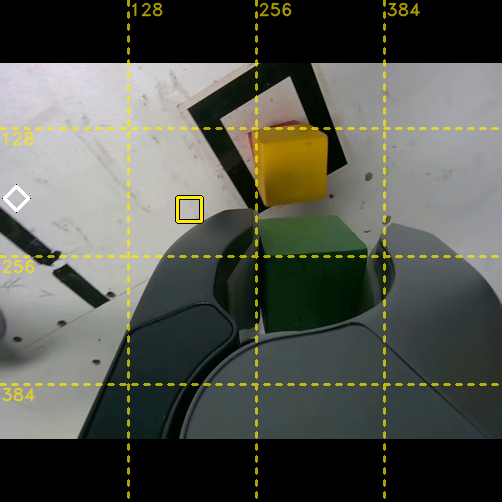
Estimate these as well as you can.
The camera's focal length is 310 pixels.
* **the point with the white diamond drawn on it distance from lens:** 245 millimeters
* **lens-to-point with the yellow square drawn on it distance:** 274 millimeters
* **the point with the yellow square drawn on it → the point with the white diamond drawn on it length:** 138 millimeters
